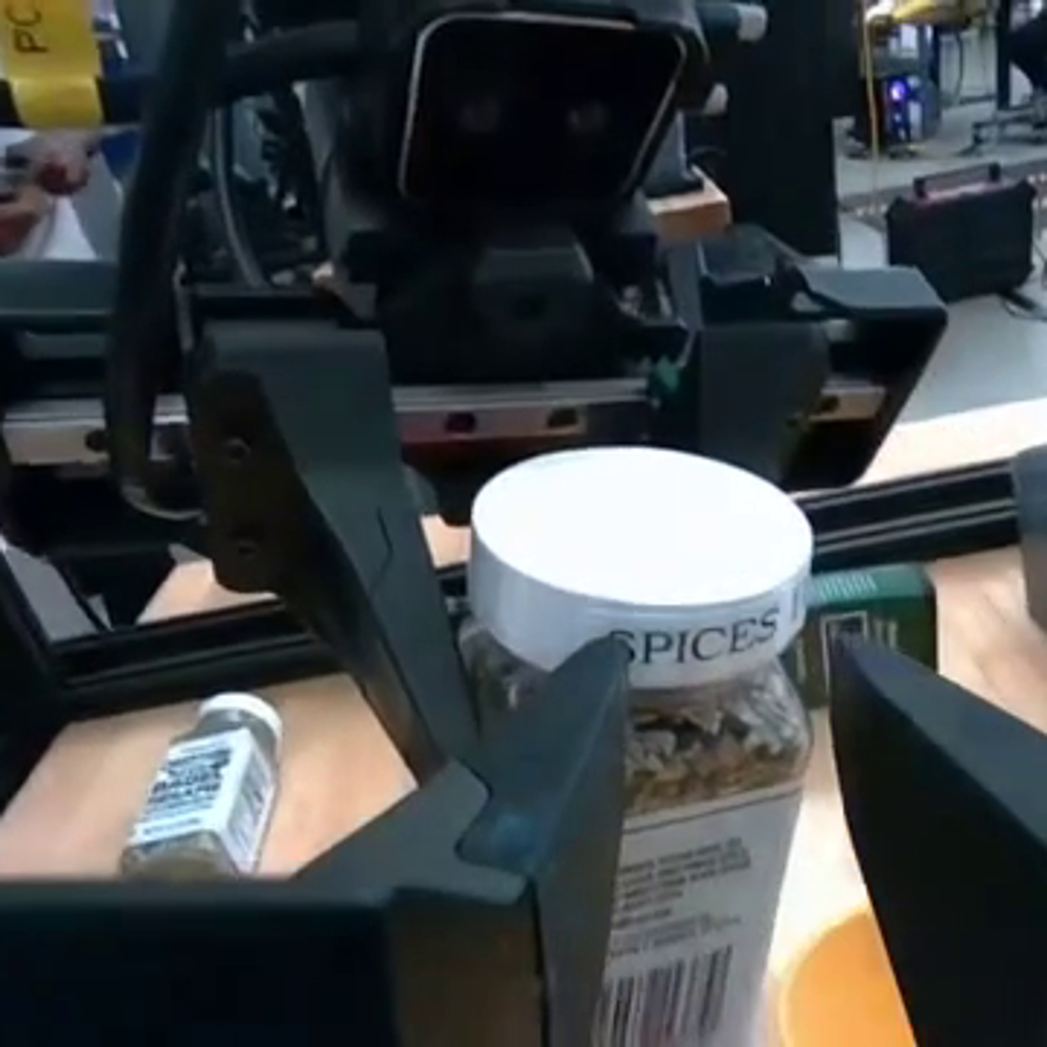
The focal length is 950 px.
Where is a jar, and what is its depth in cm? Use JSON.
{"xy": [199, 839], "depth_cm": 40.0}
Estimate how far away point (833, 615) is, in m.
0.442
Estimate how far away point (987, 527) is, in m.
0.557
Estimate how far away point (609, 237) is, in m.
0.180
